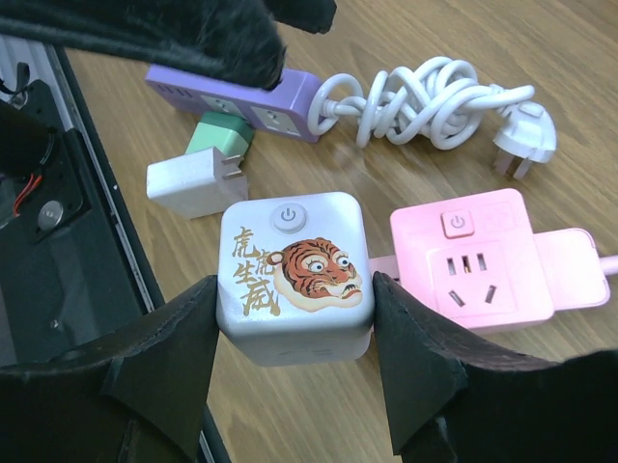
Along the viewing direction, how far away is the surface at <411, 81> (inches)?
Around 9.3 in
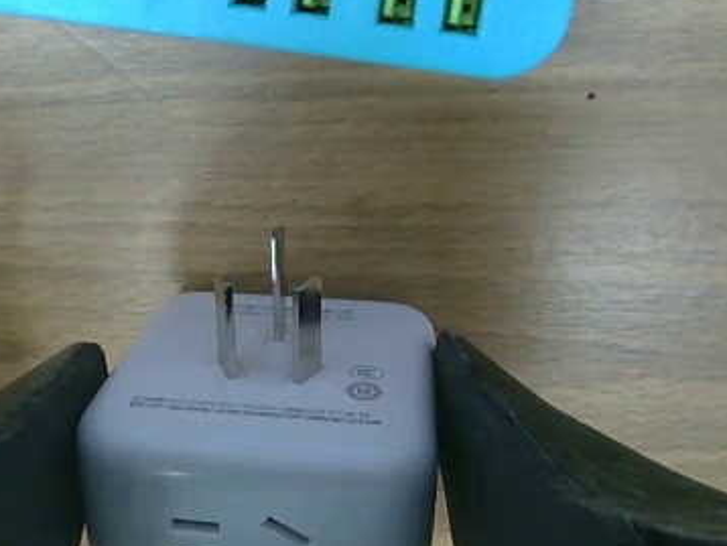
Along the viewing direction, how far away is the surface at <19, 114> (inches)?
Around 6.3 in
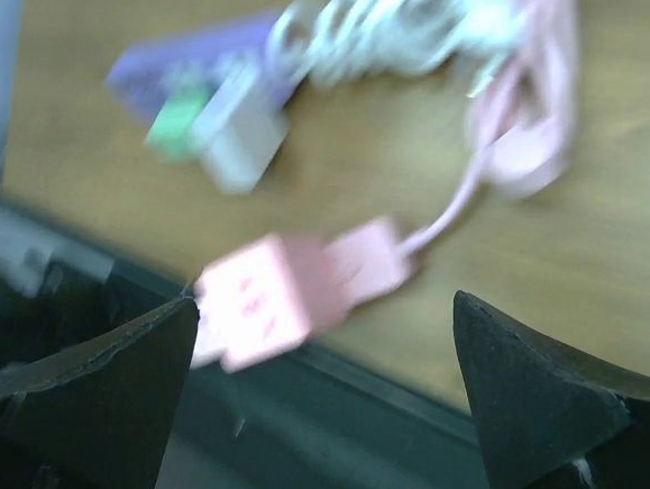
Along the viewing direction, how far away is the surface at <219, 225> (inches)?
Around 14.8 in
